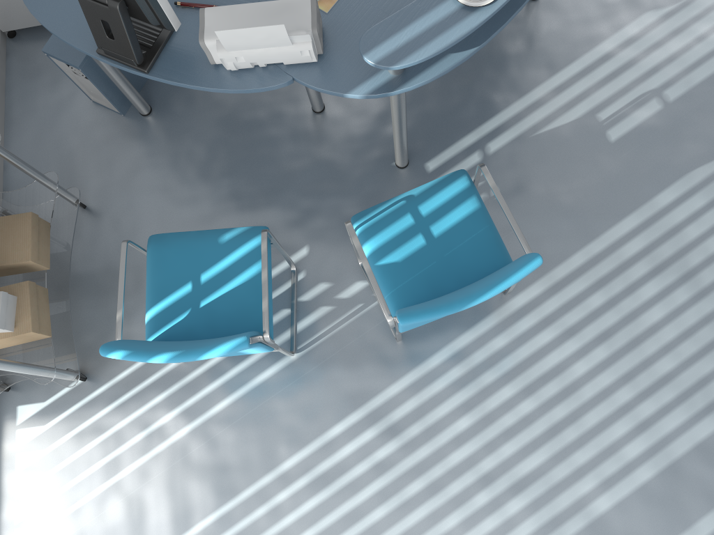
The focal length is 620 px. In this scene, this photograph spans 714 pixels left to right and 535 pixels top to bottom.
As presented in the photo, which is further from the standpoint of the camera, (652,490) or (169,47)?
(652,490)

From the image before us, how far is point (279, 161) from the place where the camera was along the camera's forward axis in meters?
2.85

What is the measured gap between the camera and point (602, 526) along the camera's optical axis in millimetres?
2339

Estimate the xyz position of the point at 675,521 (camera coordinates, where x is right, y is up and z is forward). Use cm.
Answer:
(120, -95, 232)

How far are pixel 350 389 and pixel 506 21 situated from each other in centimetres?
151

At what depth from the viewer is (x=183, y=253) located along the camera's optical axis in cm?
235

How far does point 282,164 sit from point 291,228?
0.32 metres

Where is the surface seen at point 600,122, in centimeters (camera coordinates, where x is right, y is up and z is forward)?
(108, 64, 275)

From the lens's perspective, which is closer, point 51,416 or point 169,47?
point 169,47

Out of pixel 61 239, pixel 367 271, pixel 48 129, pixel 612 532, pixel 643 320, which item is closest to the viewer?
pixel 367 271

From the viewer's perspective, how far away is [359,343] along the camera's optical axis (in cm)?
260

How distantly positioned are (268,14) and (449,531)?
1.98 meters

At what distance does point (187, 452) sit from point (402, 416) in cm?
90

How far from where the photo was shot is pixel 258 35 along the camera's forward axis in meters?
1.88

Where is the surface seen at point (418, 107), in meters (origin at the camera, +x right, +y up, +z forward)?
(0.28, 0.74, 2.86)

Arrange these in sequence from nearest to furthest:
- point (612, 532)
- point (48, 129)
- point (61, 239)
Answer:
point (612, 532) < point (61, 239) < point (48, 129)

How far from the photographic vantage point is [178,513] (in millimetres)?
2498

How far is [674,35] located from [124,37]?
2.37 meters

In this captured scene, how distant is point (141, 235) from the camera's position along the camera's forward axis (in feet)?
9.27

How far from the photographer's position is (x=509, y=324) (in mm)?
2565

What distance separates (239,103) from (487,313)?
152 cm

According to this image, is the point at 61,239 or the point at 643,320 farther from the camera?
the point at 61,239

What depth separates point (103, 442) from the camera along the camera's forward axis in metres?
2.60
